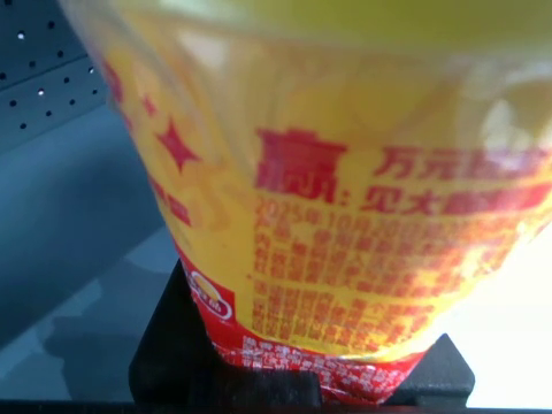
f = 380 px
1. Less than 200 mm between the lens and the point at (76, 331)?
Nope.
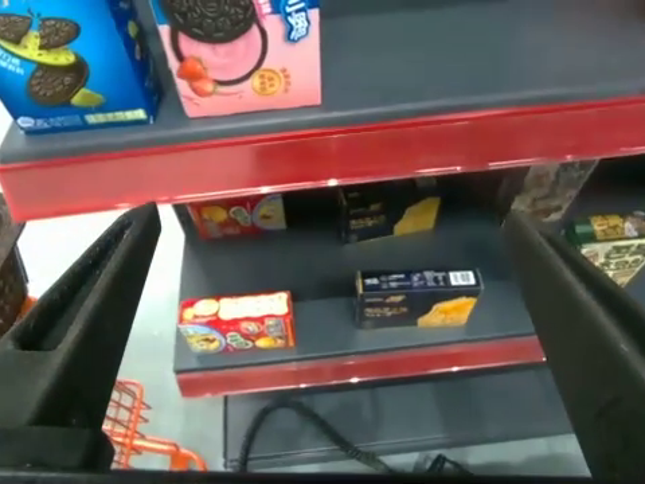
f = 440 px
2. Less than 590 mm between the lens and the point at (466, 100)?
Yep.
